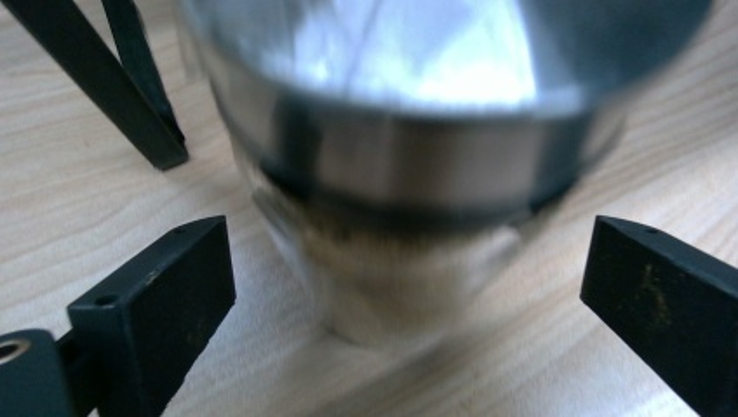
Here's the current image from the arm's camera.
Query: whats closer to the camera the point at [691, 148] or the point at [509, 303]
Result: point at [509, 303]
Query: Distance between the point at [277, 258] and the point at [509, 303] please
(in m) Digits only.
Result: 0.078
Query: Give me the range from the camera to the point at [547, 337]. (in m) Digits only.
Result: 0.116
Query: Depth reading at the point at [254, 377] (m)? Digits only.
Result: 0.111
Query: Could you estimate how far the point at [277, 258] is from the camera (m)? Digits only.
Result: 0.130
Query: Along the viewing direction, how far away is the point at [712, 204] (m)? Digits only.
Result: 0.141
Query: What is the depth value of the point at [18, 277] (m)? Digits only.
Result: 0.123
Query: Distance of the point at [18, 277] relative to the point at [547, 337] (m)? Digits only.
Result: 0.171
